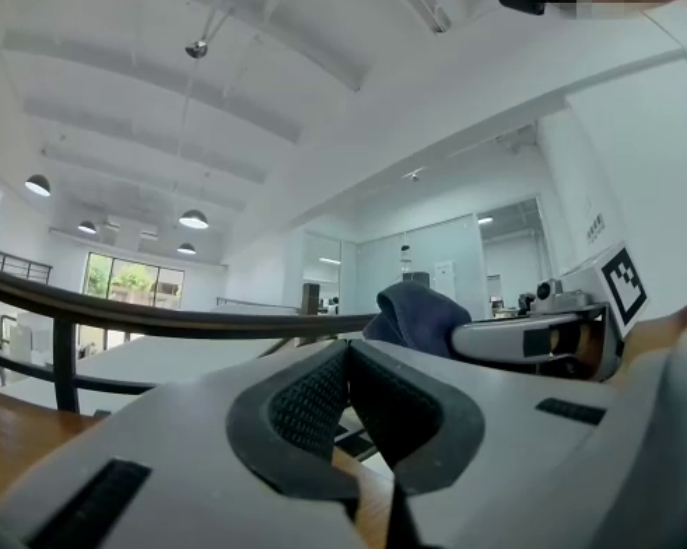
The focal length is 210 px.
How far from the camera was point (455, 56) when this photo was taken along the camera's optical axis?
4.317 feet

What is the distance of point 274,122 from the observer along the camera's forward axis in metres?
3.27

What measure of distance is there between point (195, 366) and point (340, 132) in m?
3.48

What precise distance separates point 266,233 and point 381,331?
4.76 m

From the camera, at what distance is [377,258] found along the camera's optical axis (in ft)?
16.61

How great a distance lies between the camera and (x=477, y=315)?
10.720 feet

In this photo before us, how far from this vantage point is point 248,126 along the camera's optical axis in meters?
3.23

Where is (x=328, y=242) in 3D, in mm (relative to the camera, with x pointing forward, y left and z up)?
(5077, 378, 764)

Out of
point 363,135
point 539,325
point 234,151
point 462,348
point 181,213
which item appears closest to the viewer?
point 539,325

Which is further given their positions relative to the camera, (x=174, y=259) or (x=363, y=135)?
(x=174, y=259)

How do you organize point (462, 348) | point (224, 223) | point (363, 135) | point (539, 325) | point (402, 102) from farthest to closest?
point (224, 223), point (363, 135), point (402, 102), point (462, 348), point (539, 325)

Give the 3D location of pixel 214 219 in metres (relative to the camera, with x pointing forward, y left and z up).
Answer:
(6.551, 4.529, 1.814)

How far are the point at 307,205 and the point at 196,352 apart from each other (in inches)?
96.13

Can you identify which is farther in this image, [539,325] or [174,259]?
[174,259]

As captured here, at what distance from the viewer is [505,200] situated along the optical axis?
297.8 cm

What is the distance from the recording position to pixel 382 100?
207.3cm

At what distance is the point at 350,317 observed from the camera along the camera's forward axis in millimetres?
1055

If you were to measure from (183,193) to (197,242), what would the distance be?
2494 mm

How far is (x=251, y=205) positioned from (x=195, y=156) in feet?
6.91

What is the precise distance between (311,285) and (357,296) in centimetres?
271.9

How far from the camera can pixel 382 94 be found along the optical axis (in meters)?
2.08

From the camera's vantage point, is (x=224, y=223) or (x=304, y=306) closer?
(x=304, y=306)

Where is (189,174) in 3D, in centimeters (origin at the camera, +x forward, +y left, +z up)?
(432.6, 400.0, 242.8)
